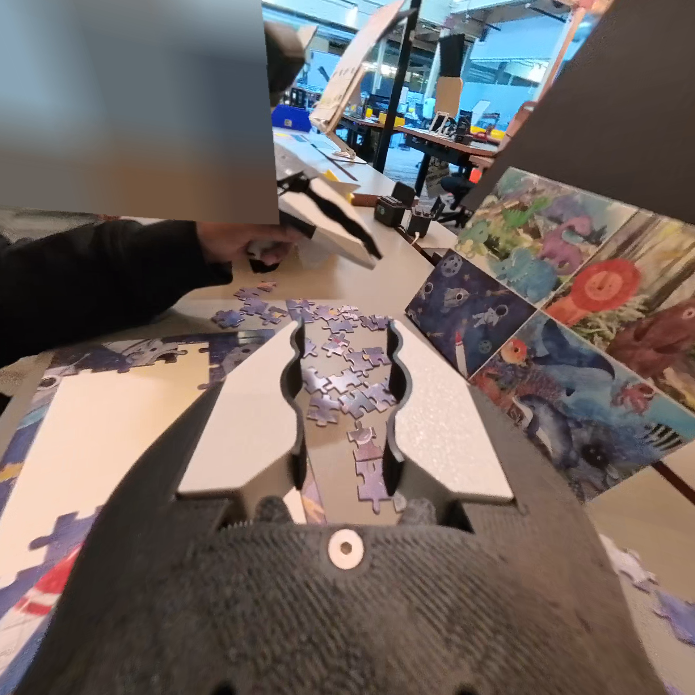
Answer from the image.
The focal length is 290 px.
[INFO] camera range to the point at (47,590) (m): 0.167
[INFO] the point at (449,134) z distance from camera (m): 2.550
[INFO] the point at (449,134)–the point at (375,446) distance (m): 3.129
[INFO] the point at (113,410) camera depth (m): 0.256
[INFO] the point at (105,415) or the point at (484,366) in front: point at (105,415)
